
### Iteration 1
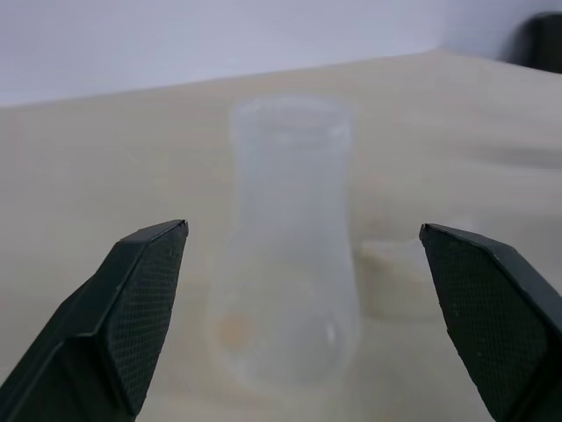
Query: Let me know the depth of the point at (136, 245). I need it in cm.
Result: 7.3 centimetres

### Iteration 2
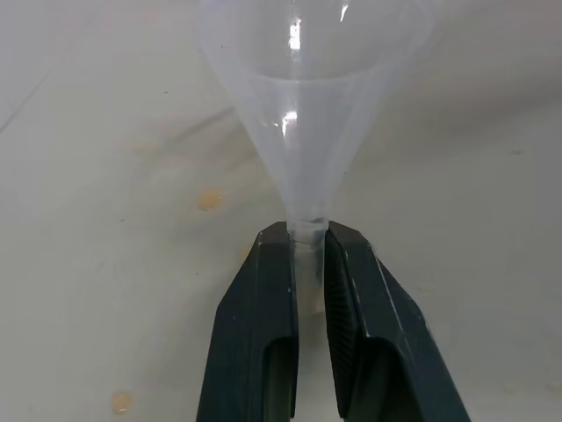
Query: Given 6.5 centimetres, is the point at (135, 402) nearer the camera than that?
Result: No
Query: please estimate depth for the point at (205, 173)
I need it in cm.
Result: 13.0 centimetres
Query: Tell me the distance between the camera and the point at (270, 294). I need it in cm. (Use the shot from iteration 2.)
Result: 6.5 centimetres
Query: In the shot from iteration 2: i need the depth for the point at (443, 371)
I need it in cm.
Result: 5.7 centimetres
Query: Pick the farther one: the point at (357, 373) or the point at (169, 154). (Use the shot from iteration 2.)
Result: The point at (169, 154)
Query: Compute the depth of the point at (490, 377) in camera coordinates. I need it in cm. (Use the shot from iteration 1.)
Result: 7.0 centimetres
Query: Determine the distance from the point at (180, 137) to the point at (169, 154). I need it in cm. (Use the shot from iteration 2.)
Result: 0.8 centimetres
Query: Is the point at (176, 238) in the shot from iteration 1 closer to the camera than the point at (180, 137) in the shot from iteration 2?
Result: Yes
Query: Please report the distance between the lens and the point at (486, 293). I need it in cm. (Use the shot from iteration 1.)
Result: 7.1 centimetres
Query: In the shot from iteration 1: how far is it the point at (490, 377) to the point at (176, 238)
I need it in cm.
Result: 8.0 centimetres
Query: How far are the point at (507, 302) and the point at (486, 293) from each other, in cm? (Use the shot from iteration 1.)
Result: 0.6 centimetres
